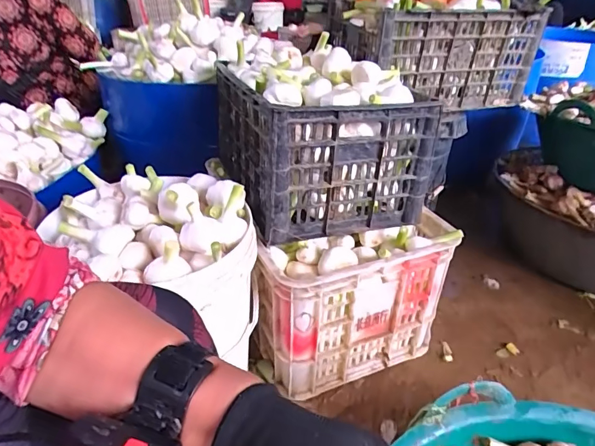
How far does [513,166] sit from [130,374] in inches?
50.84

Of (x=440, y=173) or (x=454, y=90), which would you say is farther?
(x=440, y=173)

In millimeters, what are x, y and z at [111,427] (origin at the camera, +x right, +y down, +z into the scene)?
(-110, 121, 249)

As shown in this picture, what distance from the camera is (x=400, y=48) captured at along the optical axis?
40.95 inches

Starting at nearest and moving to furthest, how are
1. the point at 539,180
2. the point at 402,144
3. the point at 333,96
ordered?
the point at 333,96
the point at 402,144
the point at 539,180

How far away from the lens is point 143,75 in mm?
995

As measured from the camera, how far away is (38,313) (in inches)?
10.56

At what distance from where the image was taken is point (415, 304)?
803 millimetres

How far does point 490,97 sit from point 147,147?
0.903 metres

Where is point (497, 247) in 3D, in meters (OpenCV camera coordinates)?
(0.683, 0.085, 1.444)

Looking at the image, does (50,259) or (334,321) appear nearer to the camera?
(50,259)

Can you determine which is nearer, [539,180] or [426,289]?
[426,289]

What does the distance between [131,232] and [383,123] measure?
0.418m

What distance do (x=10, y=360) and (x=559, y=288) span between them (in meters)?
1.239

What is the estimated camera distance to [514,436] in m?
0.589

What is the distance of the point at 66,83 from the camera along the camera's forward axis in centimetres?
152.1

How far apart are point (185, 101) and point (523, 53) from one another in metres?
0.839

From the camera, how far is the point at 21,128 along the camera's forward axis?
3.216ft

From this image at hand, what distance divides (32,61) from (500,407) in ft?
5.289

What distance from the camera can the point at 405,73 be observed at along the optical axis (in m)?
0.985

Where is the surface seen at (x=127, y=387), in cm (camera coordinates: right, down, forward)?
(-10.9, 10.5, 27.0)

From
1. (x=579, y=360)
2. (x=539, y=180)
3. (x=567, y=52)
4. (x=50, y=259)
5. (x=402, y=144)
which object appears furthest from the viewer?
(x=567, y=52)

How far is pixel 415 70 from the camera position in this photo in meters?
0.977
